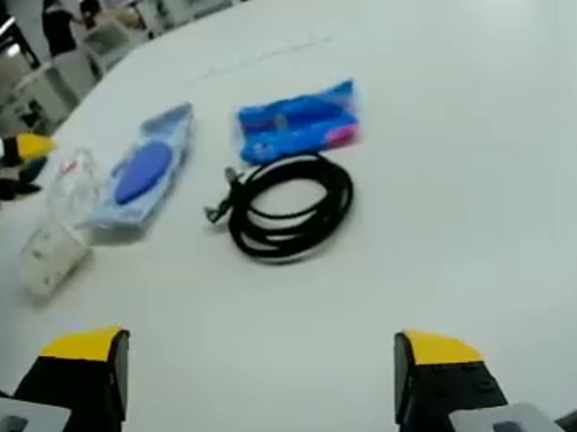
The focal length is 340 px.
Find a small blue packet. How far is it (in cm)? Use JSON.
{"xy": [297, 120], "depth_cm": 36.4}
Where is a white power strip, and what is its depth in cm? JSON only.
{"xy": [53, 250], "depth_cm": 31.0}
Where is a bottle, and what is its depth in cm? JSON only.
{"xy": [76, 176], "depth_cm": 41.5}
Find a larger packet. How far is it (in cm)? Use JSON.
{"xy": [144, 165], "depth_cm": 43.1}
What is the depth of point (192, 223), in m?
0.33
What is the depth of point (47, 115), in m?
3.80
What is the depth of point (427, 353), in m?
0.08
